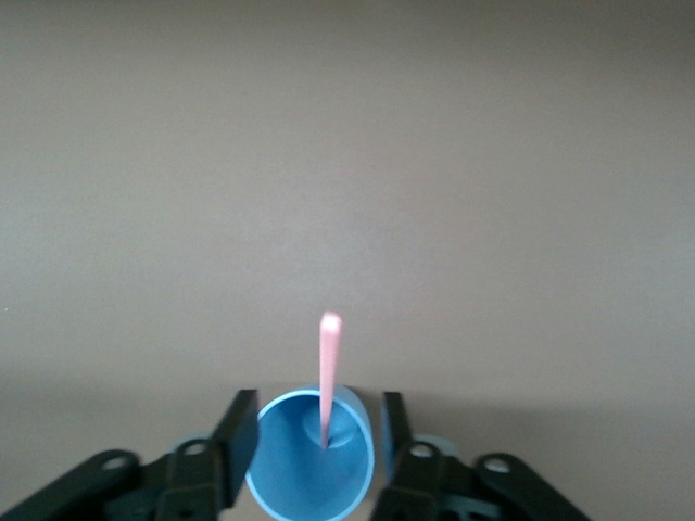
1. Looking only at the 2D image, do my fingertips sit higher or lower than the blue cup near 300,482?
higher
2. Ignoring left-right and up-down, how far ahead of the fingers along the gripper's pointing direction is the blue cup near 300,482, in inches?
4.2in
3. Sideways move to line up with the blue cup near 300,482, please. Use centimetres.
2.2cm to the left
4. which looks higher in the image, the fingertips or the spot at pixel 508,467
the fingertips
